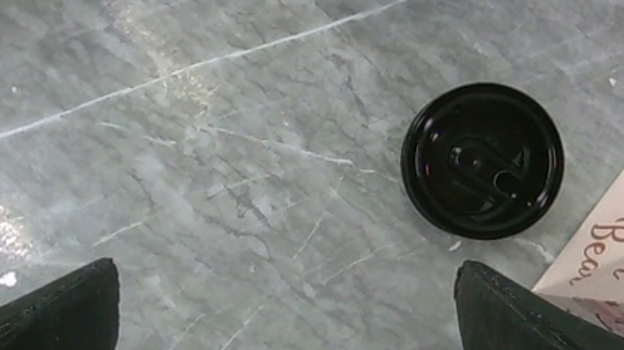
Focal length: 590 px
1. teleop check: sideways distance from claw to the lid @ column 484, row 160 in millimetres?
109 to the right
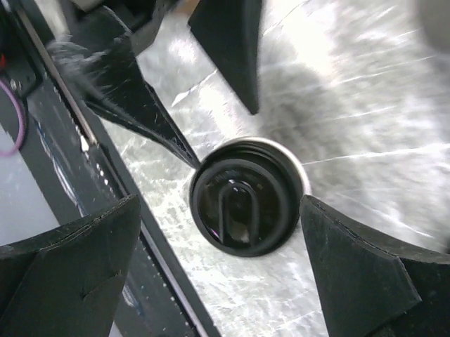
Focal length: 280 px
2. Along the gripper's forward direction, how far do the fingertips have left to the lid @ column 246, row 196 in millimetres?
27
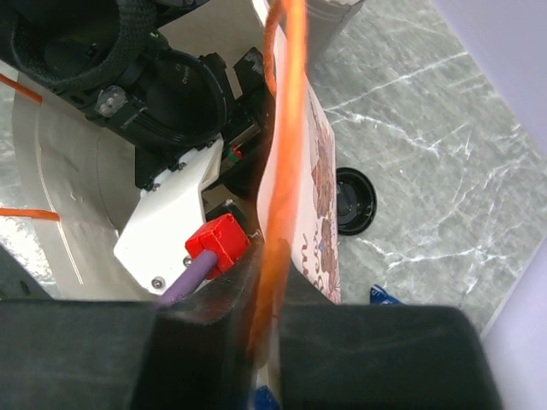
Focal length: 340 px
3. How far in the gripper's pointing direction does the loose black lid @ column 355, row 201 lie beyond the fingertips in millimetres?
218
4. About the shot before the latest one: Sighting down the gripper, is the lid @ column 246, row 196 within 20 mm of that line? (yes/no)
No
